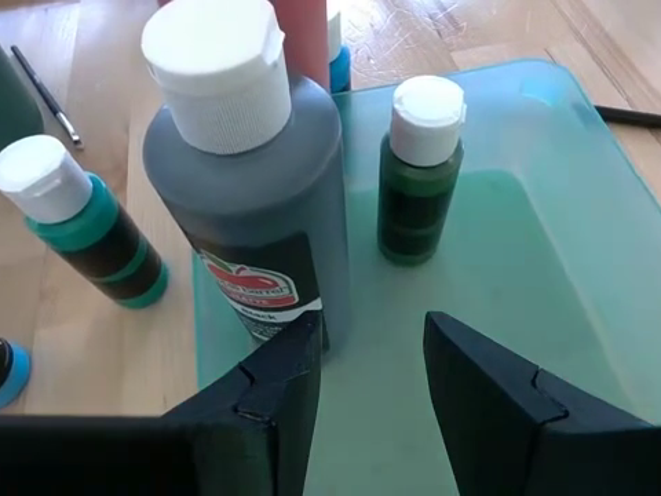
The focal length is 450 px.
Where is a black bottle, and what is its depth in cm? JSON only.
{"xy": [243, 207], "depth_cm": 10.0}
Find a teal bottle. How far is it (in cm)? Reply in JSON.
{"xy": [79, 226], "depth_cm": 17.6}
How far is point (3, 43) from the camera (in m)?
0.36
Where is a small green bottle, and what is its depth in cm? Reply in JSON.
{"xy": [420, 174], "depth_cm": 17.8}
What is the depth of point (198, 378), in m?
0.22
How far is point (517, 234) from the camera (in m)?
0.25
